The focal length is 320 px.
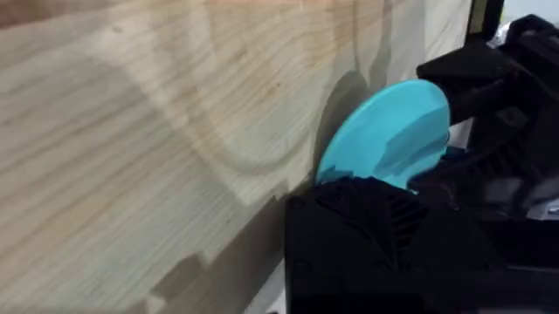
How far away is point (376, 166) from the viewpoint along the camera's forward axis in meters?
0.200

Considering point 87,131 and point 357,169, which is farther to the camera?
point 357,169

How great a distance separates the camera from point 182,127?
3.91 inches

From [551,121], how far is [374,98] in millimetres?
109

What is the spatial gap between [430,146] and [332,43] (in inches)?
3.74

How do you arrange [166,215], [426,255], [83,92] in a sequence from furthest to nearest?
[426,255], [166,215], [83,92]

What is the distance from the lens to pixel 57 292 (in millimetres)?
77

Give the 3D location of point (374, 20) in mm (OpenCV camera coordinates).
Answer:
(69, -99, 225)

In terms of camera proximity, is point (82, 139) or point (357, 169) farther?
point (357, 169)

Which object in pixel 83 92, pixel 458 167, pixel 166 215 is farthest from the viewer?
pixel 458 167

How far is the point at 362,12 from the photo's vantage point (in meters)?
0.205

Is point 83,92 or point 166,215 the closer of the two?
point 83,92

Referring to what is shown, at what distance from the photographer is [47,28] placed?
0.212 feet

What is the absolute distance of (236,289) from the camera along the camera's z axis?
14.4cm

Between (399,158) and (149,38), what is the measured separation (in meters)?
0.167

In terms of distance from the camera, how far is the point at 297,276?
0.124 m

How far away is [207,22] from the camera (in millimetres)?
99

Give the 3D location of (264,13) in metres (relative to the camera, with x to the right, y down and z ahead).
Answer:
(-0.005, -0.056, 0.122)

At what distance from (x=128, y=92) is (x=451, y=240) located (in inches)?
5.42

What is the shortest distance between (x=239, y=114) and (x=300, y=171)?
0.204 ft

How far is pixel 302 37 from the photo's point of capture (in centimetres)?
14.9

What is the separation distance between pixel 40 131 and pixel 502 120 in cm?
23.7

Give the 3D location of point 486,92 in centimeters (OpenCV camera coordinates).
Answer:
(14.1, -4.5, 21.3)
